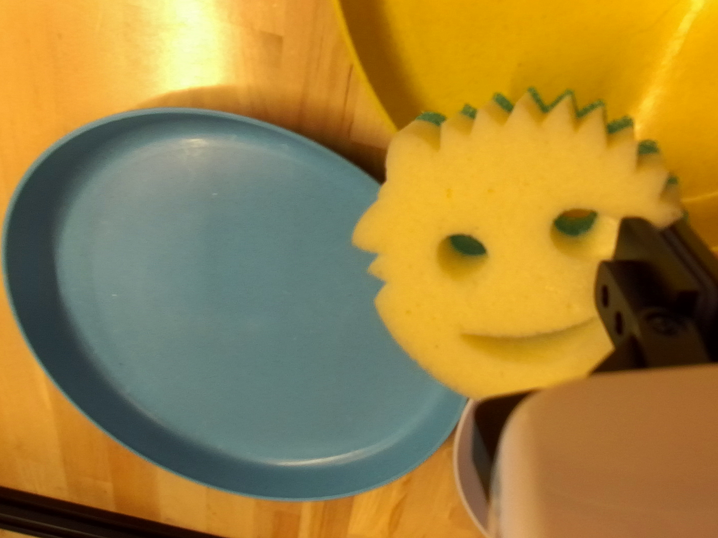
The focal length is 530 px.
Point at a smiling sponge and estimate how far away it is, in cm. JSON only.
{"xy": [516, 178], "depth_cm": 14.5}
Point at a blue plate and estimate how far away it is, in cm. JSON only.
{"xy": [190, 286], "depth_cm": 29.4}
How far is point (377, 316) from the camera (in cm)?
29.2
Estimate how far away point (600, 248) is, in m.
0.157
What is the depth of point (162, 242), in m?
0.282
